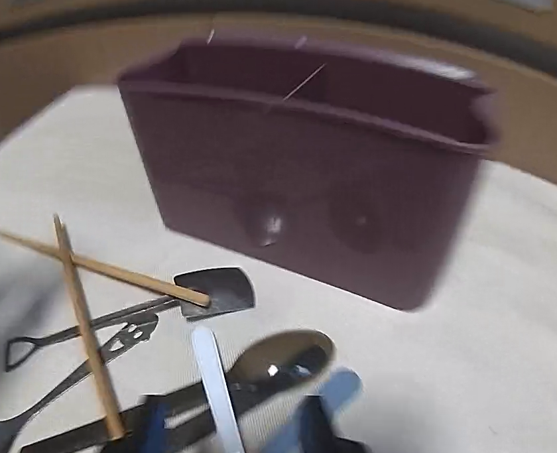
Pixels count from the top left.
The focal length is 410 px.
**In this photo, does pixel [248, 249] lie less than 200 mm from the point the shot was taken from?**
Nope

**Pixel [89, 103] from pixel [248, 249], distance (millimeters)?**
324

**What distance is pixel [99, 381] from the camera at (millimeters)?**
178

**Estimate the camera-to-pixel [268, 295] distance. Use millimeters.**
219

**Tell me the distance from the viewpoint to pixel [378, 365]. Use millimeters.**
185

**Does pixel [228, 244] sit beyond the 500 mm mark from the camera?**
Nope

